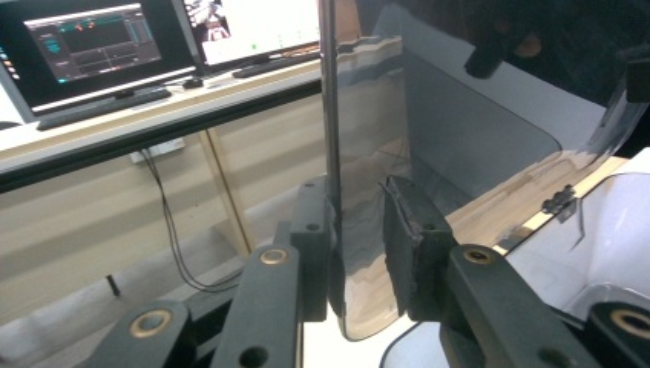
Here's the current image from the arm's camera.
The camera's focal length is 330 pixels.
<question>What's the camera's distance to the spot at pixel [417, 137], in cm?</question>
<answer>about 12 cm</answer>
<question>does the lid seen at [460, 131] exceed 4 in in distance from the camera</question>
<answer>yes</answer>
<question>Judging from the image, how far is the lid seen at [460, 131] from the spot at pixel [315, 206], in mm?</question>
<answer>about 87 mm</answer>
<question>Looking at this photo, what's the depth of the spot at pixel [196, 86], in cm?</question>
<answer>about 133 cm</answer>
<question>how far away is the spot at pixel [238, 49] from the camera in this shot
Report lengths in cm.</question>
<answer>about 147 cm</answer>
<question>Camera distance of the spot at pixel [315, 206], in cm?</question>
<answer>about 9 cm</answer>
